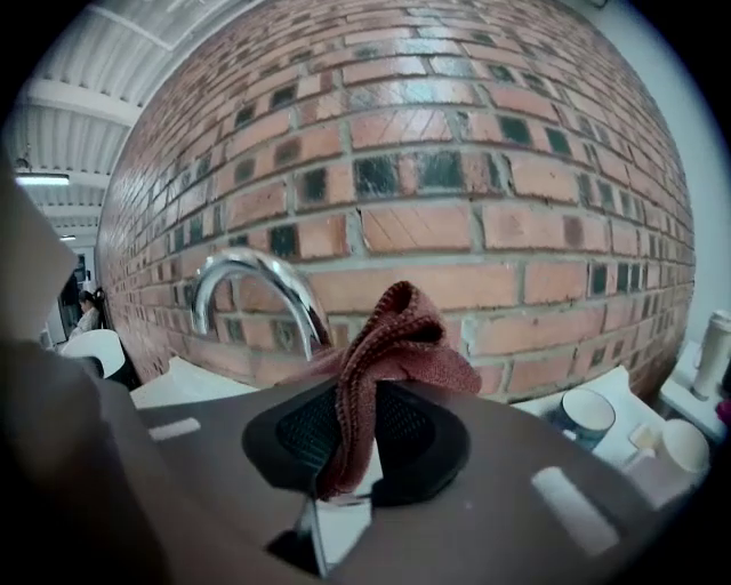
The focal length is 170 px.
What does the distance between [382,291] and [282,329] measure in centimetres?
14.2

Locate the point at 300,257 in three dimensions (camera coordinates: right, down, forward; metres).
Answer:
(-0.073, -0.038, 0.194)

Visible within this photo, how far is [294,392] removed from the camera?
0.241 feet

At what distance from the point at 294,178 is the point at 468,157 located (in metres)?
0.199

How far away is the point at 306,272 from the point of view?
195mm

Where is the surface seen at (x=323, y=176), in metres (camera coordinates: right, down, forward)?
(-0.045, -0.128, 0.172)

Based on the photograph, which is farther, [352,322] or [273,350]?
[273,350]

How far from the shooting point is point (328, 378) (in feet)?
0.303

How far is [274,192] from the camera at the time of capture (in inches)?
7.33

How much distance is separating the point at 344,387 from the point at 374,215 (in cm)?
15.6

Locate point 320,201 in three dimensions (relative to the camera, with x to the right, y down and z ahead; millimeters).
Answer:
(-48, -99, 178)

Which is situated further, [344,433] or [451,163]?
[451,163]

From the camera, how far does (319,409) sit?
0.244 ft

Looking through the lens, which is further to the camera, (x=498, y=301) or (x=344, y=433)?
(x=498, y=301)

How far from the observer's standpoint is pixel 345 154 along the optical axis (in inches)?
6.43

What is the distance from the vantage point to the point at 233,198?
0.200 metres

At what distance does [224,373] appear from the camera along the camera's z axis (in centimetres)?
26.7

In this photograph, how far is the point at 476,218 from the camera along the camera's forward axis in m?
0.149

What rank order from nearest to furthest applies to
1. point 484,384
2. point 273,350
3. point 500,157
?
1. point 500,157
2. point 484,384
3. point 273,350

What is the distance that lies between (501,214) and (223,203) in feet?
1.208

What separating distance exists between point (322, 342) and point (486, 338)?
0.175 meters

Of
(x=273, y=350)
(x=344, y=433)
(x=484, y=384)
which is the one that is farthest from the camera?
(x=273, y=350)

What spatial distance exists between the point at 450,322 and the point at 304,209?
20.7 cm
